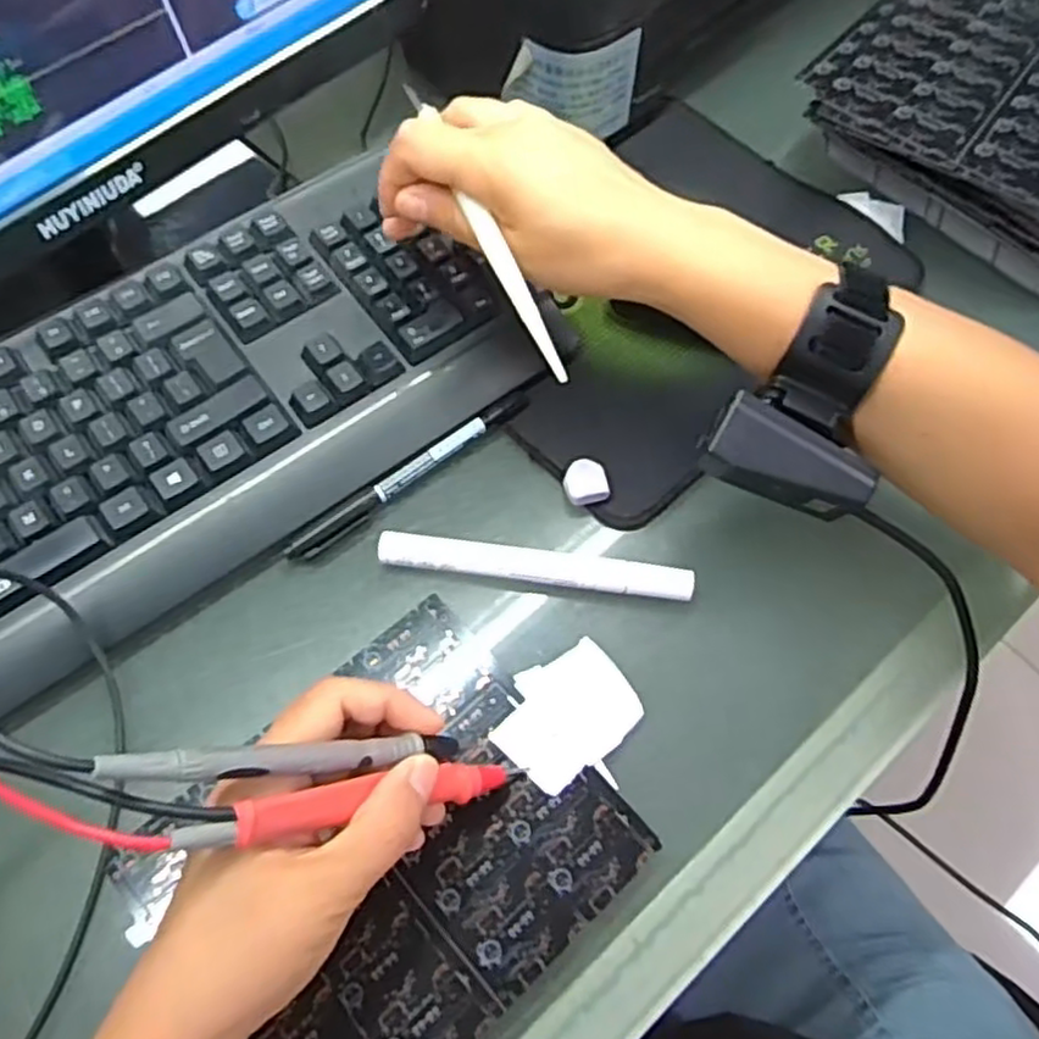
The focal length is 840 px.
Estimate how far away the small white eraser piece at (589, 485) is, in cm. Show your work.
Opposite edges: (586, 457), (586, 507)
Real size across the view ≈ 2.5 cm
Size in pixels = 507 − 457 = 50 px
Distance from the camera = focal length × real size / size in pixels = 840 × 2.5 / 50 = 42.0 cm
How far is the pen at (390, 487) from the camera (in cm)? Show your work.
Opposite edges: (288, 560), (523, 391)
Real size across the view ≈ 14.3 cm
Size in pixels = √((523 − 288)² + (560 − 391)²) = 289 px
Distance from the camera = focal length × real size / size in pixels = 840 × 14.3 / 289 = 41.6 cm
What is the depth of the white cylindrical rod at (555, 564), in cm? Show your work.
Opposite edges: (377, 548), (695, 586)
Real size across the view ≈ 14.9 cm
Size in pixels = √((695 − 377)² + (586 − 548)²) = 320 px
Distance from the camera = focal length × real size / size in pixels = 840 × 14.9 / 320 = 39.1 cm
